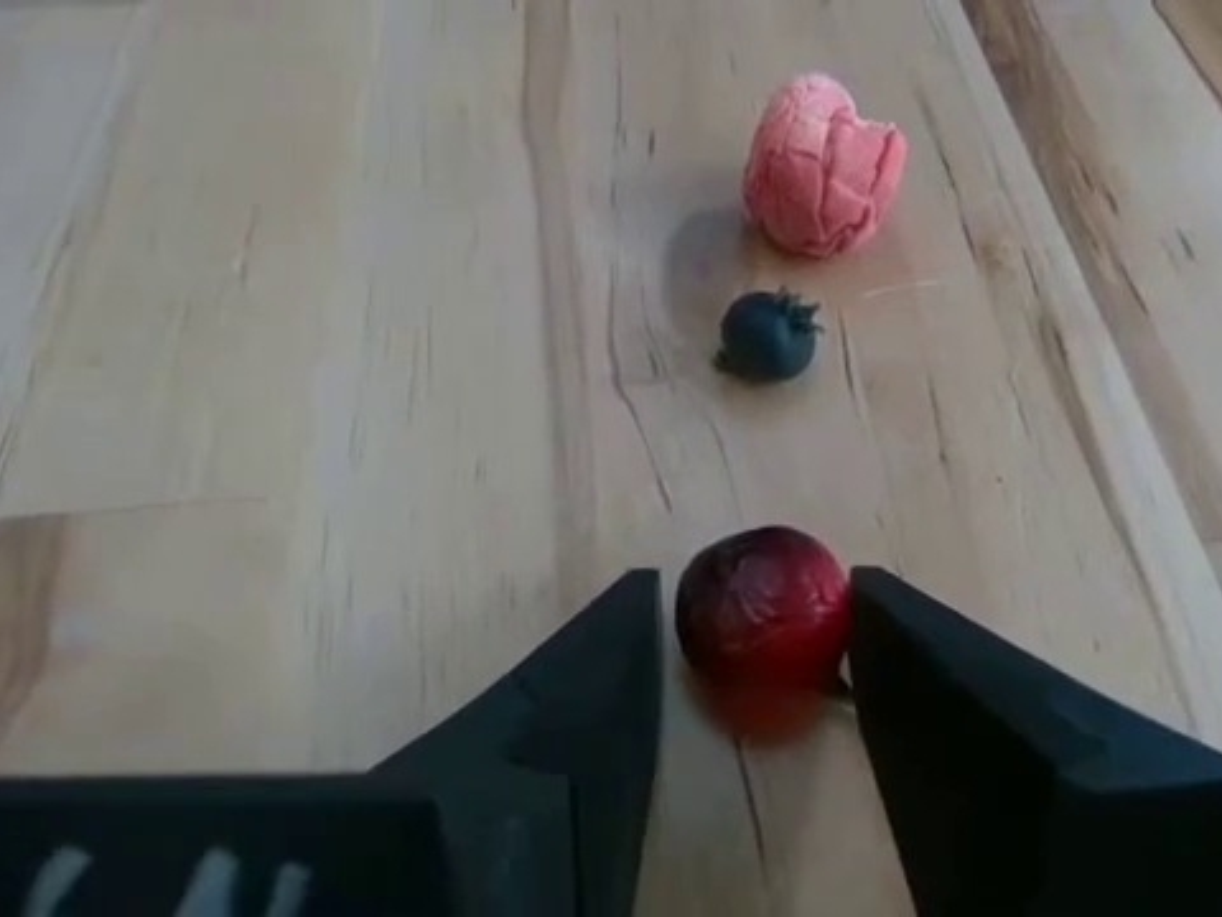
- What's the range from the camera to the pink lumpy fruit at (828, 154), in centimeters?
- Roughly 13.4 cm
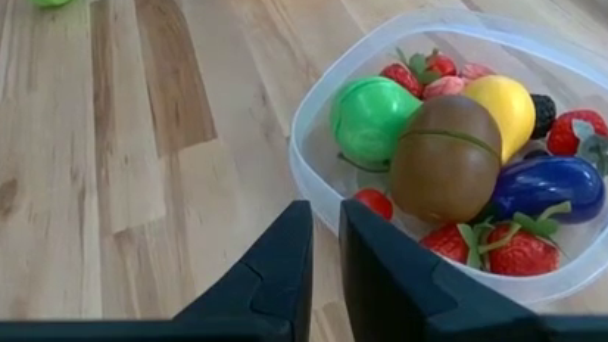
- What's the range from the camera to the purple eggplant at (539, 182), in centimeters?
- Roughly 23.9 cm
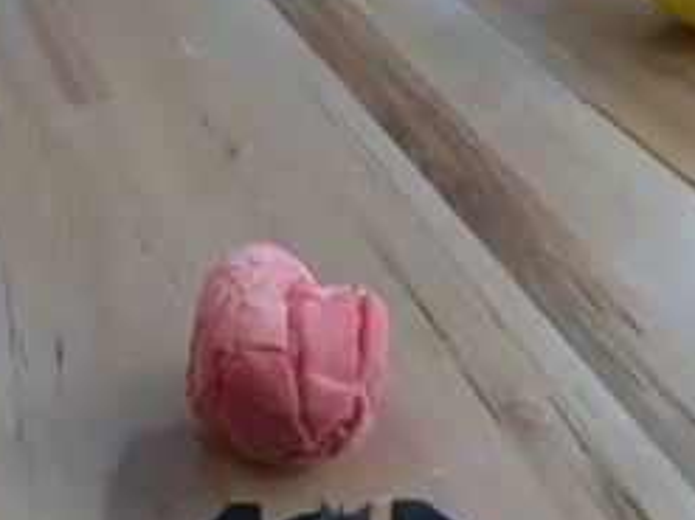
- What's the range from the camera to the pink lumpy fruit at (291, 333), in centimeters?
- Roughly 11.4 cm
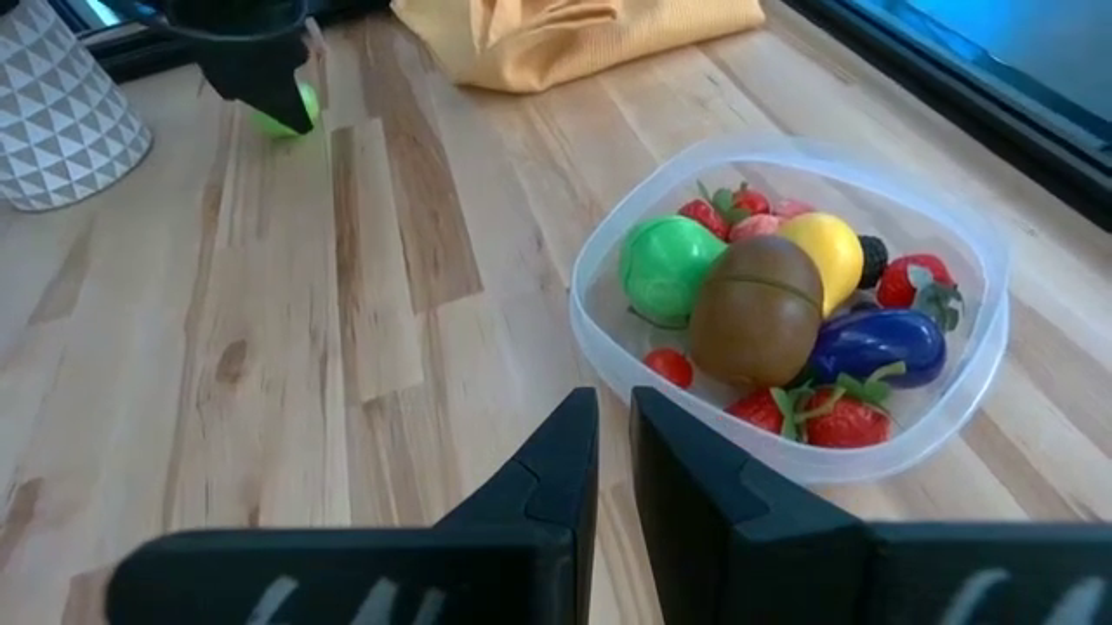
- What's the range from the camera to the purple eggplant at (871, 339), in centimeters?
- Roughly 23.5 cm
